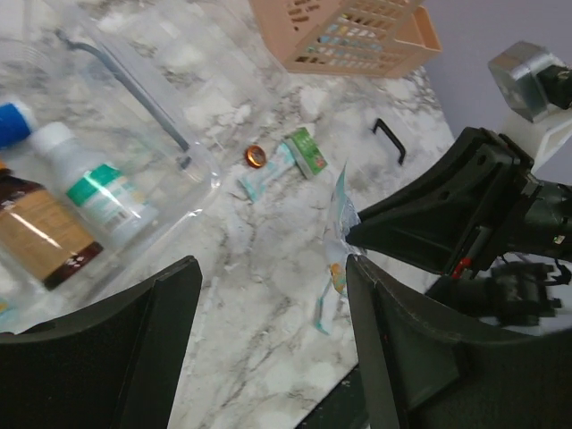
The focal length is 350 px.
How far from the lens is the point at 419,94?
2.308ft

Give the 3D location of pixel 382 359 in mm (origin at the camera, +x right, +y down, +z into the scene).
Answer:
(25, 38, 96)

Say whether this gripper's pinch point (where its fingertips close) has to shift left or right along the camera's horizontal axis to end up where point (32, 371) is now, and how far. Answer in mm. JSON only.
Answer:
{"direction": "left", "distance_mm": 31}

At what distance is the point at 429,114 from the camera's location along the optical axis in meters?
0.706

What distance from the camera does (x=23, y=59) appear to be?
28.4cm

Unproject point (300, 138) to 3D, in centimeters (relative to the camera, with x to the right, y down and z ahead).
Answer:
(1.4, -9.9, 43.0)

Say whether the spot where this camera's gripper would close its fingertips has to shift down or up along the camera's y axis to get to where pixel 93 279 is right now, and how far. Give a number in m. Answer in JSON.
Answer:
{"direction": "down", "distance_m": 0.029}

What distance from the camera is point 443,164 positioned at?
0.866 feet

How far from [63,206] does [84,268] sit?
2.17 inches

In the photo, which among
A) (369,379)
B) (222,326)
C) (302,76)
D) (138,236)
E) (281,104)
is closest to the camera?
(369,379)

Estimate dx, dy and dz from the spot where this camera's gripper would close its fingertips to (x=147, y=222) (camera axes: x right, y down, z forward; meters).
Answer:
(-0.102, -0.016, 0.121)

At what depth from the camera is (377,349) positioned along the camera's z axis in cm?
10.1

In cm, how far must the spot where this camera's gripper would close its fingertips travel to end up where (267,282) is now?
23.2

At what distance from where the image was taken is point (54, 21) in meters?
0.307

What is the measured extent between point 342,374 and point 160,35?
42.7 centimetres

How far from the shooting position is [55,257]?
0.227m

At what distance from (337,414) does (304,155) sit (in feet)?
0.987

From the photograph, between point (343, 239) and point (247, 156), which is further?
point (247, 156)

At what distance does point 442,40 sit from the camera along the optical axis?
0.736 metres

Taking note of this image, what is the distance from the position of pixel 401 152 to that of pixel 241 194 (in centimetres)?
30.6

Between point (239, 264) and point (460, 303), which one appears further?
point (460, 303)

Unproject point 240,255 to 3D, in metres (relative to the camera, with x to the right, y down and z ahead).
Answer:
(-0.050, 0.037, 0.363)

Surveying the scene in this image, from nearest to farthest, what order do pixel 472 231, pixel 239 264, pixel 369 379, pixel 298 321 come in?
pixel 369 379 → pixel 472 231 → pixel 239 264 → pixel 298 321

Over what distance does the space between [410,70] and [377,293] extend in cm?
64.8

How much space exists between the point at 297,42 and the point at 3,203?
0.347 meters

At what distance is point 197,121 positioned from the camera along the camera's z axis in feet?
1.215

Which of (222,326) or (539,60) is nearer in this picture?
(539,60)
